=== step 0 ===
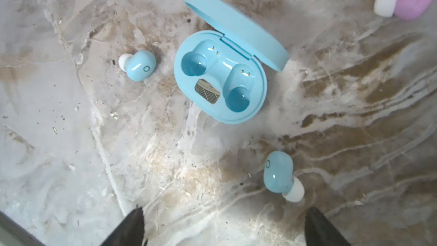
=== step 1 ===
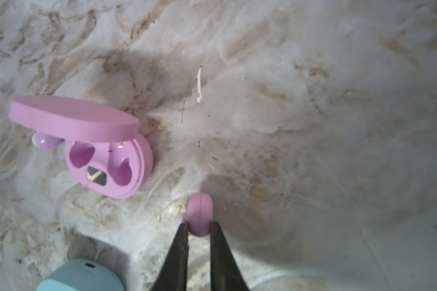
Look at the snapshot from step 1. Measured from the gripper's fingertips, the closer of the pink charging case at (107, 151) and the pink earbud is the pink charging case.
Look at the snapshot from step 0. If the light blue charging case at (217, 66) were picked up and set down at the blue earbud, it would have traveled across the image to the left.
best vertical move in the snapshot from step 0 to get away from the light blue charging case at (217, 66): down
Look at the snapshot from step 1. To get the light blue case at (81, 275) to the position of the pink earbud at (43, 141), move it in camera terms 30 millimeters left, 85 millimeters up and 6 millimeters forward.
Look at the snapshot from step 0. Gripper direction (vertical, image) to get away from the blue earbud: down.
